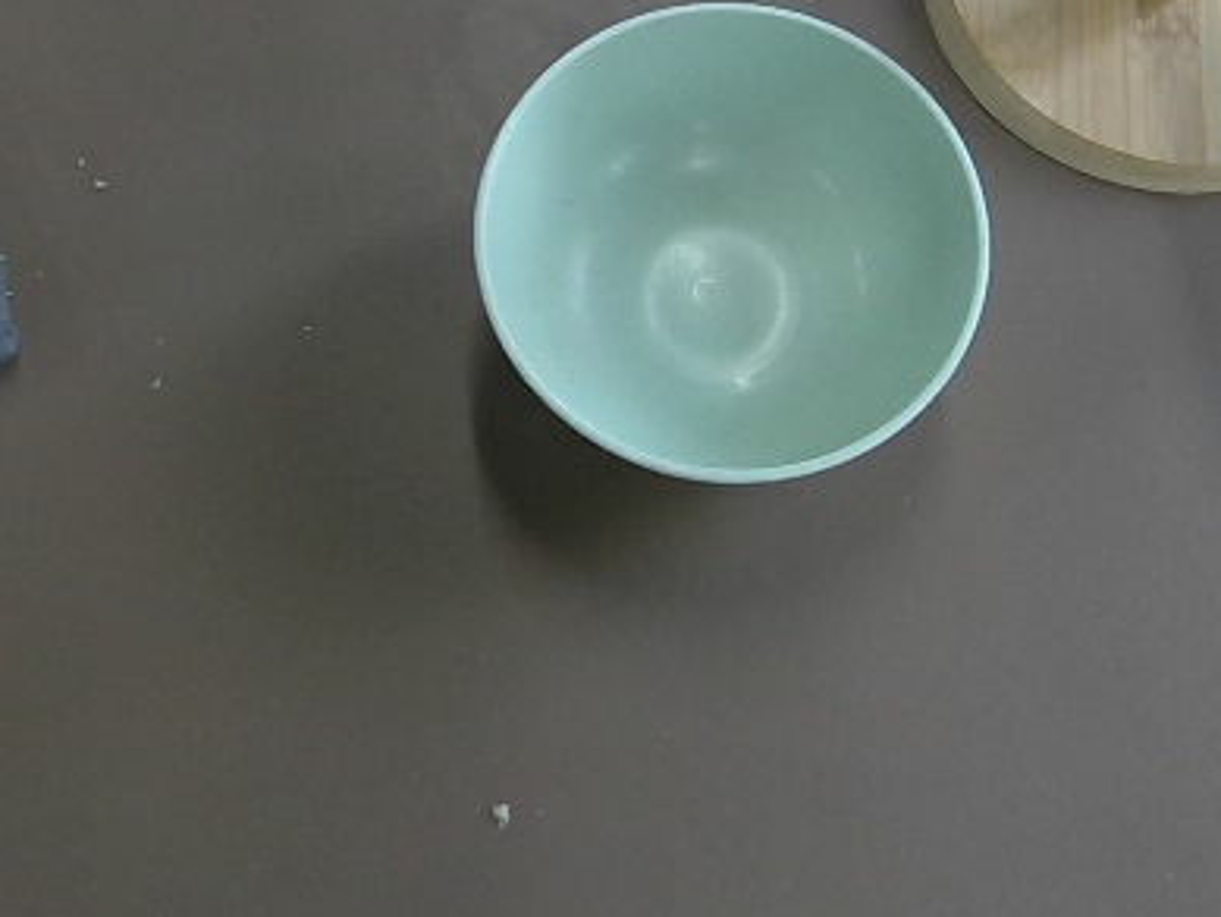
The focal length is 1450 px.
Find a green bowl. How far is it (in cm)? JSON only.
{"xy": [732, 221], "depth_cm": 42.4}
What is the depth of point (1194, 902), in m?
0.374
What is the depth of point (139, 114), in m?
0.455
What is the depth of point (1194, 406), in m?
0.418
